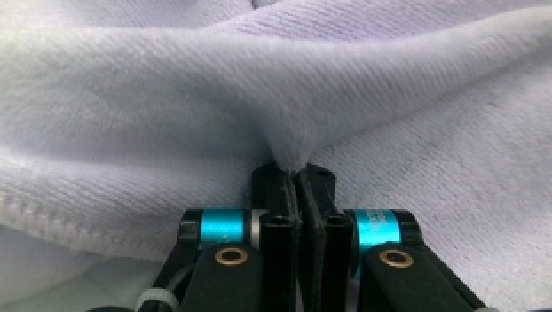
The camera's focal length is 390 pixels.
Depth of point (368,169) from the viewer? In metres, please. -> approximately 0.11 m
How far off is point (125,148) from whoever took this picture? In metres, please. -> approximately 0.09 m
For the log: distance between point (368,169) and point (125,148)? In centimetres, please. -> approximately 6 cm
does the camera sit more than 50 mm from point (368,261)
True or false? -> true
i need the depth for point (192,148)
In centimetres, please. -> approximately 10 cm
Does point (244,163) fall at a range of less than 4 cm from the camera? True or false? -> false
